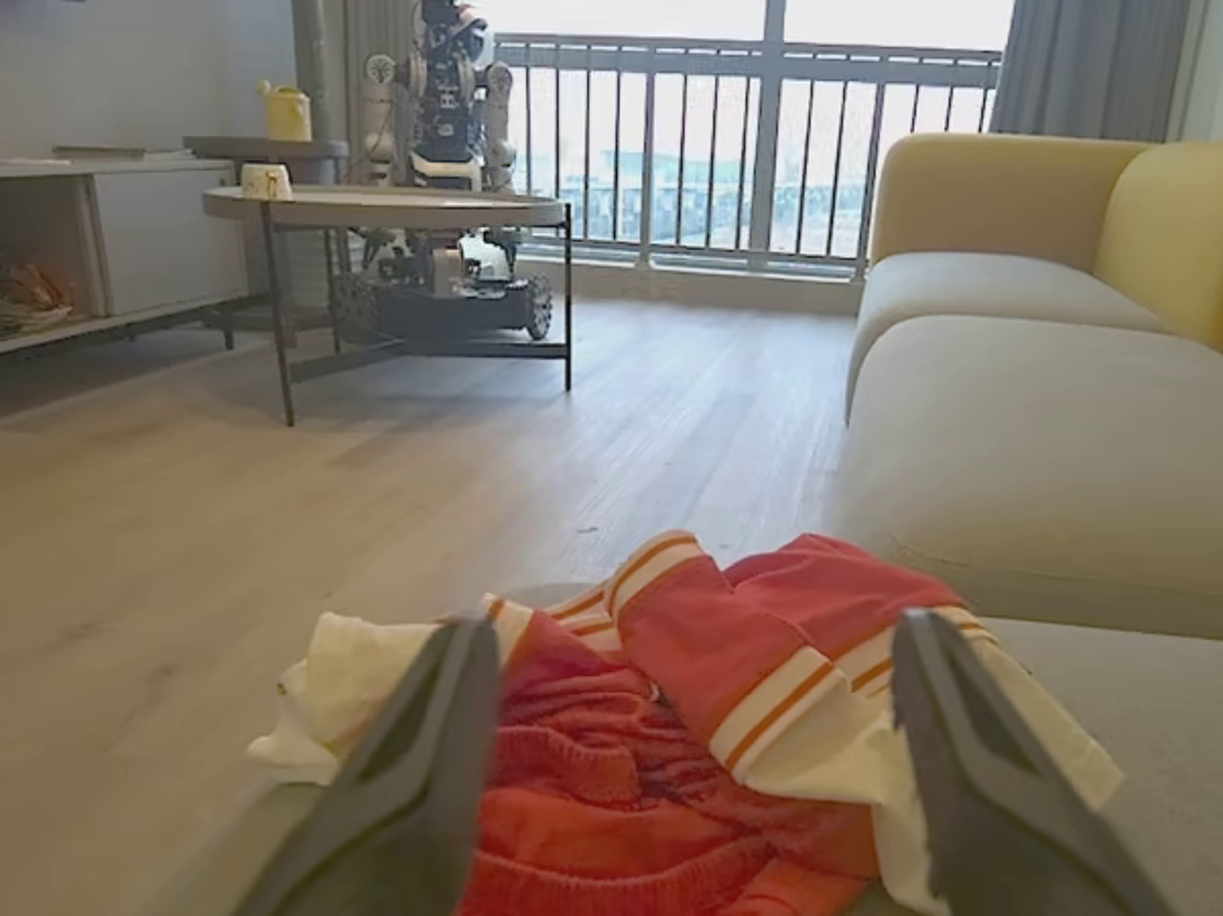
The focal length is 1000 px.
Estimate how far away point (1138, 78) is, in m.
3.35
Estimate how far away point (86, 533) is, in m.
1.55
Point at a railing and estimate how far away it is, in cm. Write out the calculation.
Pixel: (710, 143)
Edges: (741, 269), (751, 41)
Size in the image = sqrt((751 - 741)**2 + (269 - 41)**2) = 228 px
Physical size ~ 84.7 cm
Depth = focal length * physical size / size in the image = 1000 * 84.7 / 228 = 371.5 cm
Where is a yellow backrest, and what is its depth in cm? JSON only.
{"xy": [1205, 193], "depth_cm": 186.9}
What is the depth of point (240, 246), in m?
2.73
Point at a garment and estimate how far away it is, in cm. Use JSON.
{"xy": [699, 807], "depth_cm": 32.3}
